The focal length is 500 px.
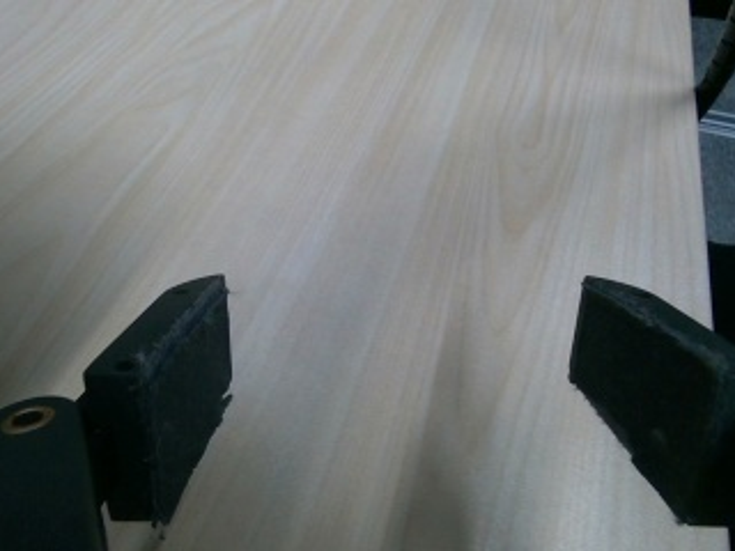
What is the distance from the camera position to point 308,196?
0.665ft

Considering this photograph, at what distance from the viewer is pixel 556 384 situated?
15.6 centimetres

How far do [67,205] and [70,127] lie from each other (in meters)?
0.052

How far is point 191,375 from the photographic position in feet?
0.269

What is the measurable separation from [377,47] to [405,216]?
0.120 meters

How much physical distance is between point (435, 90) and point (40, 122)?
18.9 cm

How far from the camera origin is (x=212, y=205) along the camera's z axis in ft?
0.657

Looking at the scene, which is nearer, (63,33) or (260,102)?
(260,102)

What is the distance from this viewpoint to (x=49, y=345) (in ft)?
0.540

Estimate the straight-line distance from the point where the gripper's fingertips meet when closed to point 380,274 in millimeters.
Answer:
67

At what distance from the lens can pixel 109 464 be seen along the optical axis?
0.224 feet

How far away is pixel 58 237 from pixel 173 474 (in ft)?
0.508

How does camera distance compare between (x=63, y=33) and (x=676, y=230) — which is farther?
(x=63, y=33)

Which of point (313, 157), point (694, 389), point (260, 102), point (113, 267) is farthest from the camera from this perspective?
point (260, 102)

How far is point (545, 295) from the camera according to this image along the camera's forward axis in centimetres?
17.5

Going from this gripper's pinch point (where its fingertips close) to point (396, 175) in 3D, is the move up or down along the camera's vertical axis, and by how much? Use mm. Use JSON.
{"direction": "up", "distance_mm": 49}

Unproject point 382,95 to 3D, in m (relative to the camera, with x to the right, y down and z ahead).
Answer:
(0.007, -0.087, 0.240)

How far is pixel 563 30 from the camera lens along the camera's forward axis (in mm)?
271

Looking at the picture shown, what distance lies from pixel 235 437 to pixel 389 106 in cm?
16.2

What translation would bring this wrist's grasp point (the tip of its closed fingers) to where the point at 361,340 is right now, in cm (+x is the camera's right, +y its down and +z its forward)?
(-0.9, 1.4, 5.1)

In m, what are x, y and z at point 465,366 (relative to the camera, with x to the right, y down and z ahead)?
(0.031, 0.029, 0.160)

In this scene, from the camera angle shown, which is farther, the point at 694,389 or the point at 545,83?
the point at 545,83

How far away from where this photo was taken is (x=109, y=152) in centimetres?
21.9

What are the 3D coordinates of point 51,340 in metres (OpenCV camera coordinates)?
(-0.107, 0.022, 0.166)

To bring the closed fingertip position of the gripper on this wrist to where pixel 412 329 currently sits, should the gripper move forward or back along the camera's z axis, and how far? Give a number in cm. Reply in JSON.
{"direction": "forward", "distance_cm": 5.4}

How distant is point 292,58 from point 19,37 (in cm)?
15.9

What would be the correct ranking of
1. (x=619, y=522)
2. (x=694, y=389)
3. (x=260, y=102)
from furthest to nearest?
(x=260, y=102)
(x=619, y=522)
(x=694, y=389)
